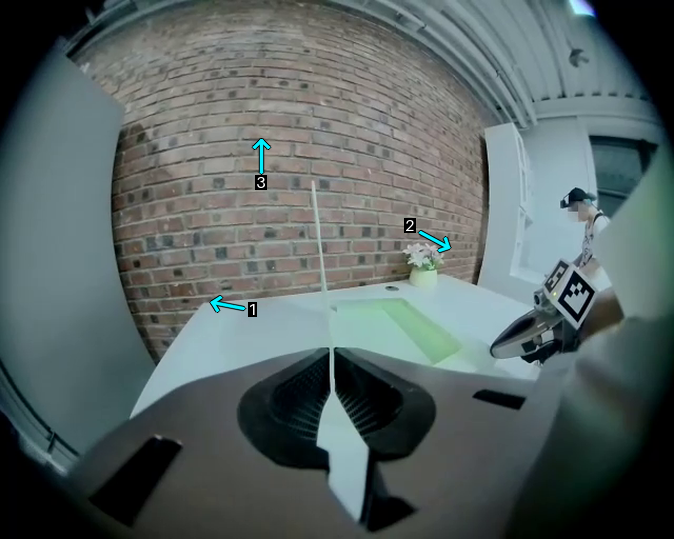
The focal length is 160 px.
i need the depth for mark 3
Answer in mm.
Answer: 422 millimeters.
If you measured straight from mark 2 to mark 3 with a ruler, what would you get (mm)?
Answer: Around 1114 millimeters.
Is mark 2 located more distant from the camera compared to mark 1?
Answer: yes
